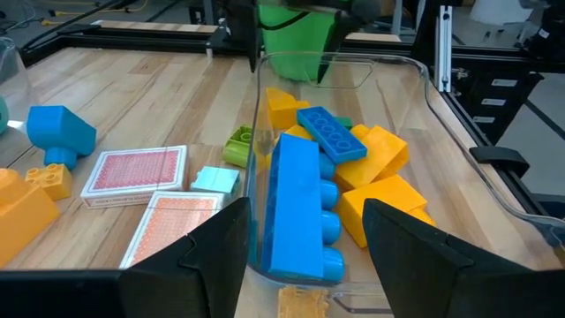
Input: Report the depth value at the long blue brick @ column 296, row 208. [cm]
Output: 22.0
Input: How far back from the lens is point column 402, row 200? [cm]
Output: 24.4
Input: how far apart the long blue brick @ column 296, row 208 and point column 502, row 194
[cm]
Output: 24.1
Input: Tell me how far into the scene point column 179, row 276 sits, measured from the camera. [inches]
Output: 1.9
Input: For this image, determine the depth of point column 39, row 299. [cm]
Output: 3.5
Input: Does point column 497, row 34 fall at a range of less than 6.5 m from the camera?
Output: Yes.
